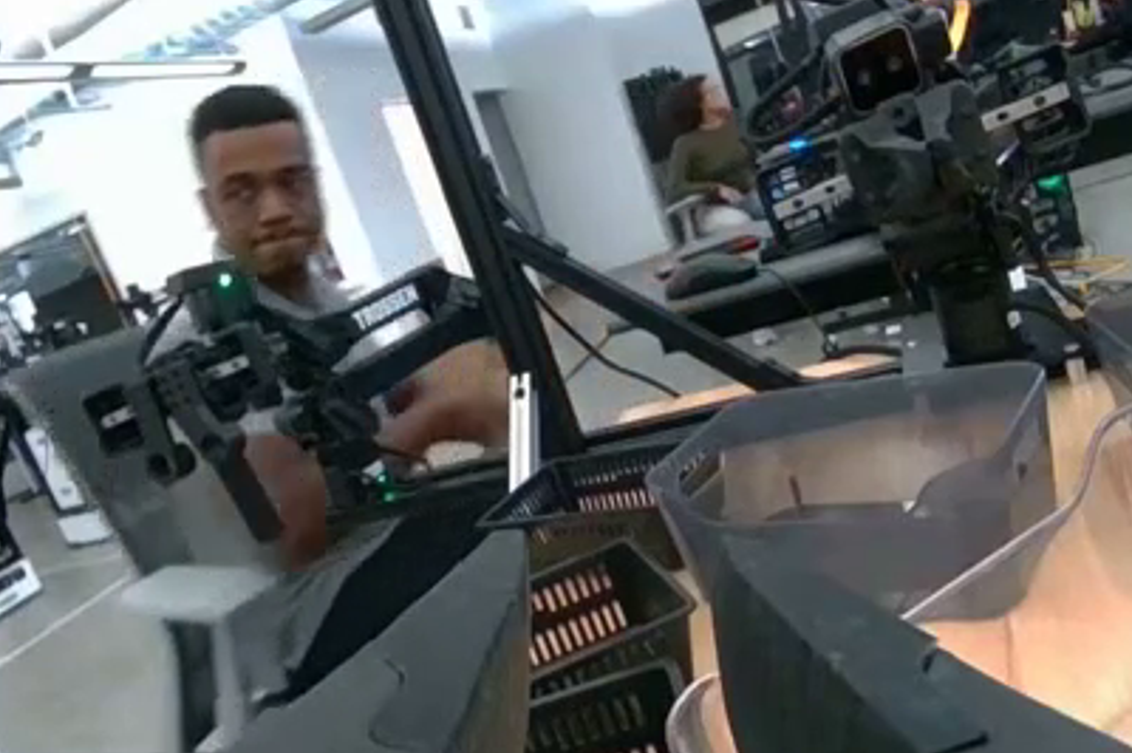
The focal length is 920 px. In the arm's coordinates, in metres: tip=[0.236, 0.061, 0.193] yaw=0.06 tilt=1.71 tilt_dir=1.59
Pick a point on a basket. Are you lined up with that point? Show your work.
Basket: pixel (612, 610)
Going straight down, the gripper lands: below the image
Offset right in the image ≈ -0.034 m
Offset up in the image ≈ 0.405 m
Image right, in the arm's axes = (cos(yaw), sin(yaw)) = (cos(0.06), sin(0.06)) = (0.998, 0.060)
Image up, in the arm's axes = (-sin(yaw), cos(yaw)) = (-0.060, 0.998)
Move = offset right × image right + offset up × image up = -0.034 × (0.998, 0.060) + 0.405 × (-0.060, 0.998) = (-0.058, 0.402) m
Target = tip + move = (0.236, 0.061) + (-0.058, 0.402) = (0.178, 0.463) m
Length of the move = √((-0.058)² + 0.402²) = 0.406 m
Lined up (within 0.02 m)? 0.406 ≥ 0.02, so no
